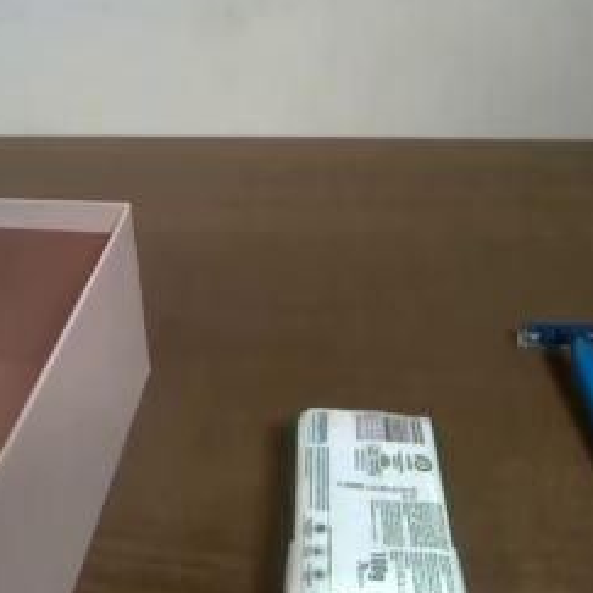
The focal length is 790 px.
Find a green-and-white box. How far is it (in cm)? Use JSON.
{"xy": [374, 577], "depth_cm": 24.7}
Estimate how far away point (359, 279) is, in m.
0.447
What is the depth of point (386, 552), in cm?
25.5
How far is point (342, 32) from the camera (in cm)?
58.6
